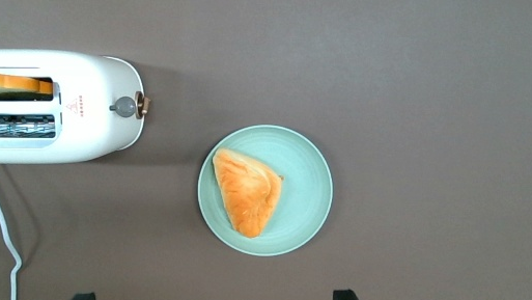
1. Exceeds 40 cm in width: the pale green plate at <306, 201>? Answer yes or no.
No.
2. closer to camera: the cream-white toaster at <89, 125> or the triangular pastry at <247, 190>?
cream-white toaster
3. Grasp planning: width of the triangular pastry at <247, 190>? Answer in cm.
9.6
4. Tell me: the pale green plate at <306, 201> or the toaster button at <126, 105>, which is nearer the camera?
toaster button
